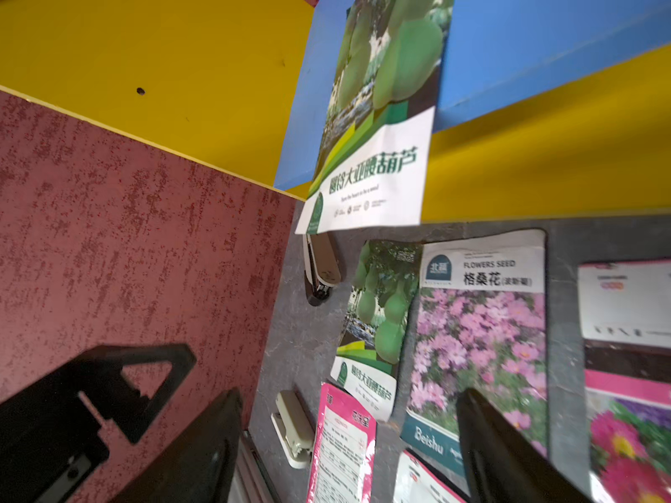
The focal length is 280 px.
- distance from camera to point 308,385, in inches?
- Approx. 17.1 inches
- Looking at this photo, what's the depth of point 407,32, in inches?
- Approx. 5.3 inches
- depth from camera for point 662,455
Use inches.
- Approx. 5.2 inches
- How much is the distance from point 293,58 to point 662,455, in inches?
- Approx. 15.5 inches
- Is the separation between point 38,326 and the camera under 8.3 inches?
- No
